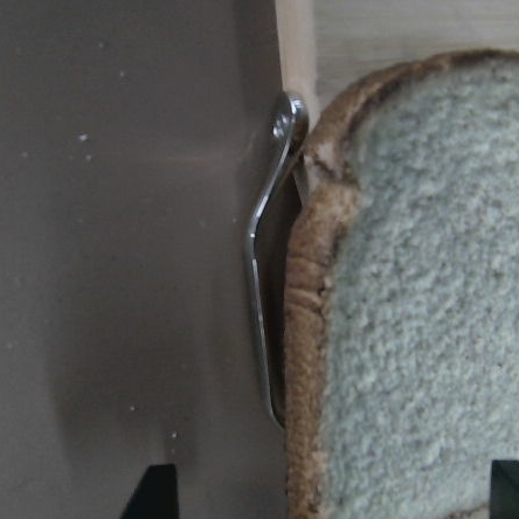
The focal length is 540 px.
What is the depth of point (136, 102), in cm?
12.7
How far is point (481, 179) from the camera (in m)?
0.143
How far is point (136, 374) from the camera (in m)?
0.142
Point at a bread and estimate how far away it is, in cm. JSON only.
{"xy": [449, 244], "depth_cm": 14.3}
